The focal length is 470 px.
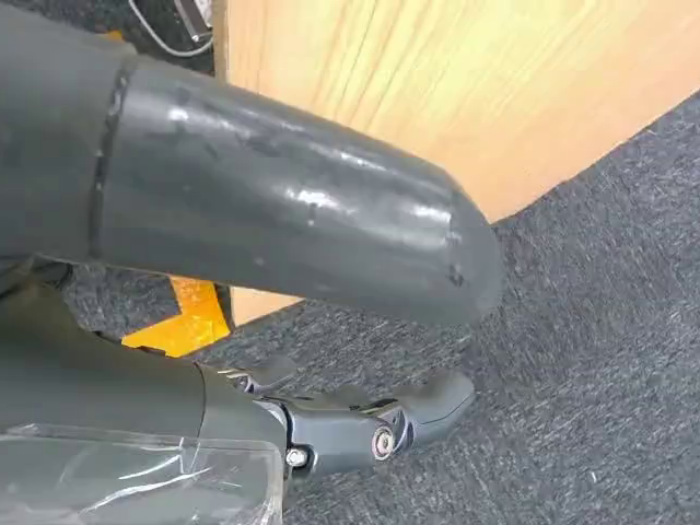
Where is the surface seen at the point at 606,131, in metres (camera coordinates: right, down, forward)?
(0.297, -0.151, 0.546)

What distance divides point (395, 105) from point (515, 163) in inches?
11.51

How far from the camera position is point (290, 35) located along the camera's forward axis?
172mm

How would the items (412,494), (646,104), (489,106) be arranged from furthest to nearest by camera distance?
(412,494) → (646,104) → (489,106)

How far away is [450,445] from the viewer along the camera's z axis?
2.448 feet

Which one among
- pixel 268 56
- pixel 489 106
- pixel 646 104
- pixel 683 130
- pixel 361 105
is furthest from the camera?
pixel 683 130

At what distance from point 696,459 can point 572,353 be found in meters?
0.295

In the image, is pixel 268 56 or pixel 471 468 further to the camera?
pixel 471 468

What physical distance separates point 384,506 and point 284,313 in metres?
0.326

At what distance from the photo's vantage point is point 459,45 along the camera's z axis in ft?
0.755

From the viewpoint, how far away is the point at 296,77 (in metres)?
0.197

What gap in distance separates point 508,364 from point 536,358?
0.057 metres

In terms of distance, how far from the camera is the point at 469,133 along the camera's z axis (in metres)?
0.356

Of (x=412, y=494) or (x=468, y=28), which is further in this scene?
(x=412, y=494)

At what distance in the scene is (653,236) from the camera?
958 mm

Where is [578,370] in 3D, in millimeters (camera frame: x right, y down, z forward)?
(403, 191, 832)

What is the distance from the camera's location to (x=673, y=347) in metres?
0.893

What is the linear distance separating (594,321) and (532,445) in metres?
0.262

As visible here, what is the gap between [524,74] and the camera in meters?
0.296

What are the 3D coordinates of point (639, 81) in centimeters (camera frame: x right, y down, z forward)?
(25.6, -16.1, 41.7)

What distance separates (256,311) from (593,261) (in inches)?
25.41

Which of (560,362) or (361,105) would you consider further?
(560,362)

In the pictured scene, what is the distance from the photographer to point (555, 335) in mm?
840
